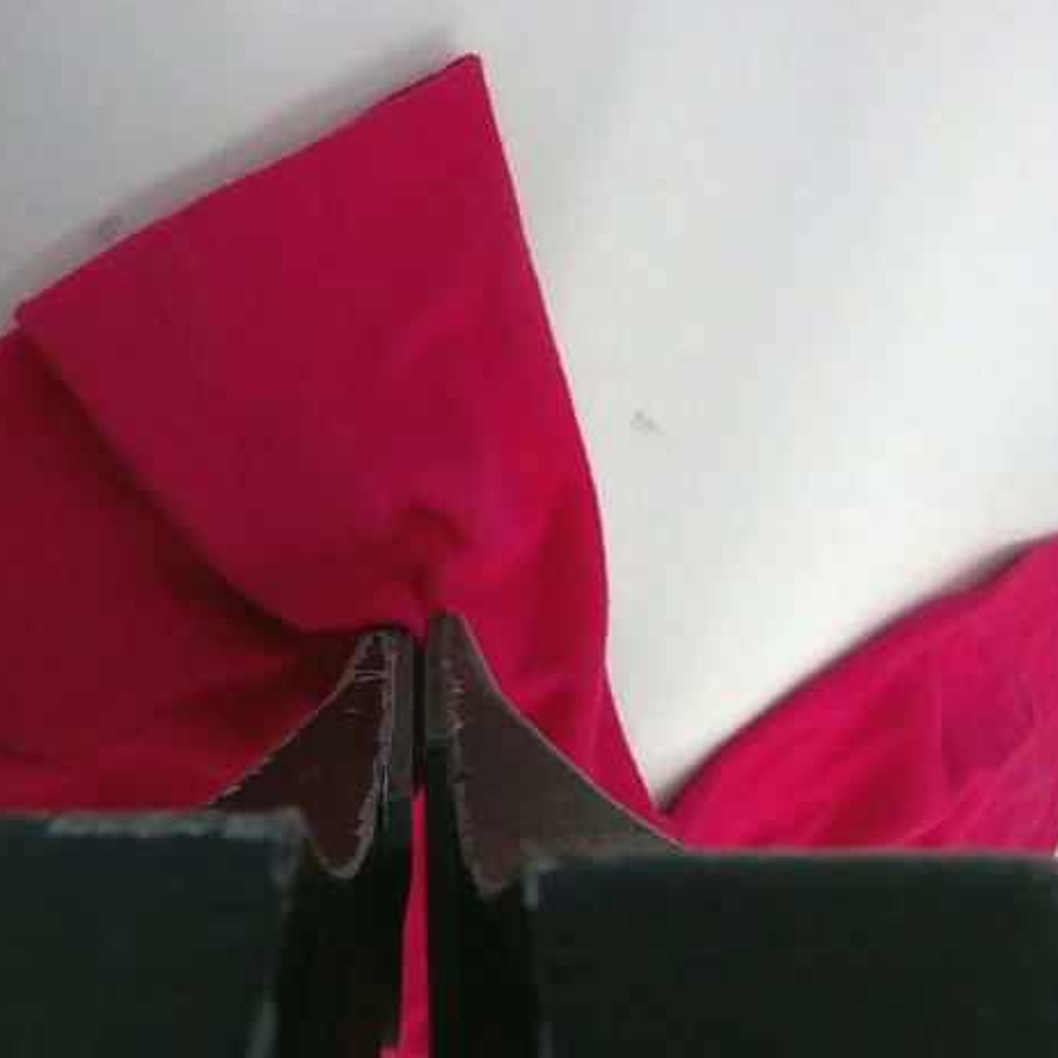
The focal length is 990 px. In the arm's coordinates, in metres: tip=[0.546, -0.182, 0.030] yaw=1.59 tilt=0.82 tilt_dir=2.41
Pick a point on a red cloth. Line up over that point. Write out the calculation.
Red cloth: at (356, 417)
Where the gripper would land: (365, 602)
Gap right in the image ≈ -0.007 m
Gap up in the image ≈ 0.033 m
Image right, in the arm's axes = (cos(yaw), sin(yaw)) = (cos(1.59), sin(1.59)) = (-0.019, 1.000)
Image up, in the arm's axes = (-sin(yaw), cos(yaw)) = (-1.000, -0.019)
Move = gap right × image right + gap up × image up = -0.007 × (-0.019, 1.000) + 0.033 × (-1.000, -0.019) = (-0.033, -0.008) m
Target = tip + move = (0.546, -0.182) + (-0.033, -0.008) = (0.513, -0.190) m
Distance to move = √((-0.033)² + (-0.008)²) = 0.034 m
Lined up to begin with (within 0.02 m)? 0.034 ≥ 0.02, so no
